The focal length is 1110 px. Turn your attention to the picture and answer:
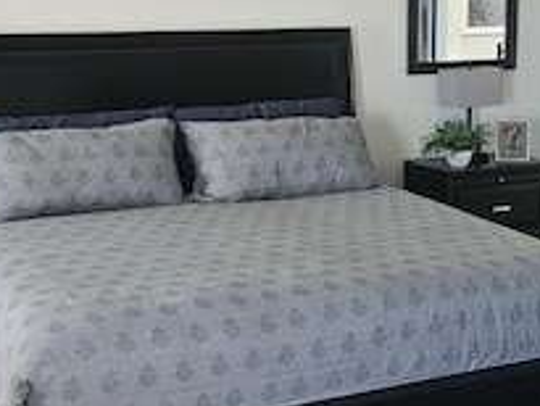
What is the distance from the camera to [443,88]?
5608 mm

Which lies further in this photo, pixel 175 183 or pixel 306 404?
pixel 175 183

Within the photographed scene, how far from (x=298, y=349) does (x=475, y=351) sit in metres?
0.62

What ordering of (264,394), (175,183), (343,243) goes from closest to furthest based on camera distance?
(264,394) → (343,243) → (175,183)

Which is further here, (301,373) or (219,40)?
(219,40)

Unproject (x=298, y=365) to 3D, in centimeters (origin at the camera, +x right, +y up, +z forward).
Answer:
(9, -48, 328)

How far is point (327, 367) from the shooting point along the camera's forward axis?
131 inches

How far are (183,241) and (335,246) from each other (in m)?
0.54

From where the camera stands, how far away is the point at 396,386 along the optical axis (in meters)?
3.42

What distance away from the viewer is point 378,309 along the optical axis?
3.38 m

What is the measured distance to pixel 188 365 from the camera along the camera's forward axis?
3.15m

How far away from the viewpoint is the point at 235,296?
3.29 metres

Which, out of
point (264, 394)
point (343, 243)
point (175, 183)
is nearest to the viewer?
point (264, 394)

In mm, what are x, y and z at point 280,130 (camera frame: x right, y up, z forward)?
(51, 317, 4894)

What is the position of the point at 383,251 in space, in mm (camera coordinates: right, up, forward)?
(388, -166, 3775)

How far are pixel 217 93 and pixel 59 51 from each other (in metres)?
0.73

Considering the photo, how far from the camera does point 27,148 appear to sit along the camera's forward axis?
446 cm

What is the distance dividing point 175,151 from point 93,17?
710 millimetres

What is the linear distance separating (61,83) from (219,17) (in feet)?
2.69

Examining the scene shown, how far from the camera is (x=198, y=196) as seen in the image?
478cm

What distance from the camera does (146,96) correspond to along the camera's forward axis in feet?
16.6

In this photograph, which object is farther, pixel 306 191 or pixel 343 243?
pixel 306 191

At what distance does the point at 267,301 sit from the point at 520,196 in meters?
2.61
